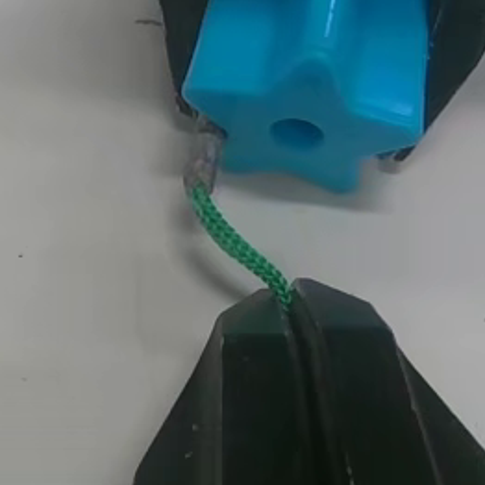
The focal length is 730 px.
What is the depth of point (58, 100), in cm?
12.6
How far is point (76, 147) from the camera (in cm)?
12.1
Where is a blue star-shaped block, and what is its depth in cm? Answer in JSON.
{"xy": [310, 58], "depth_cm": 9.3}
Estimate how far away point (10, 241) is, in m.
0.112
